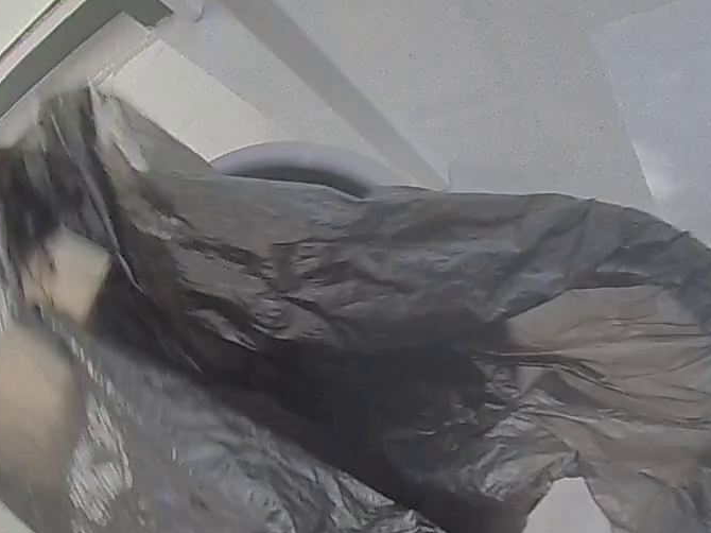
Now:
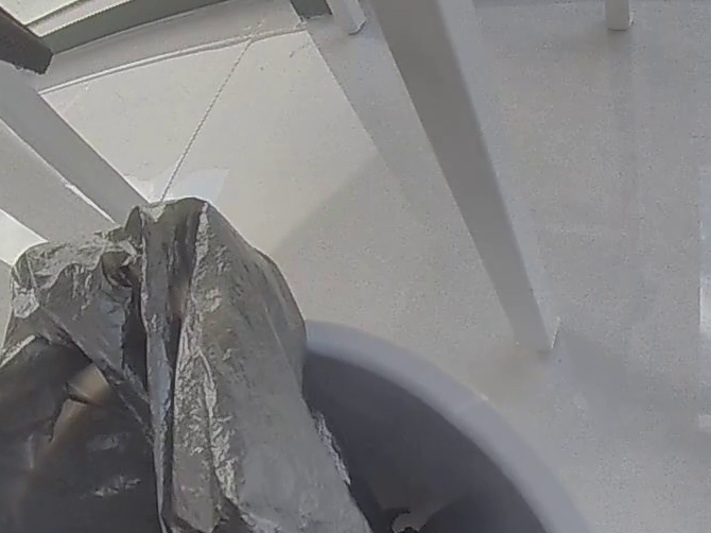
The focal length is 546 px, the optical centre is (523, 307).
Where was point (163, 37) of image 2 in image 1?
[41, 103]
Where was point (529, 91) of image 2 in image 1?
out of view
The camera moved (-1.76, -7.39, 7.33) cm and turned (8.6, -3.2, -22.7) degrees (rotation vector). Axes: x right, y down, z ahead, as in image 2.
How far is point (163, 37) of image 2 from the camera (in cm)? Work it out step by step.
Match in image 1: (41, 103)
Lens distortion: too large to triangulate
Estimated depth: about 68.7 cm
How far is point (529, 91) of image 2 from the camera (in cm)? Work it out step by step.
Match in image 1: out of view, so can't triangulate
Estimated depth: about 48.7 cm
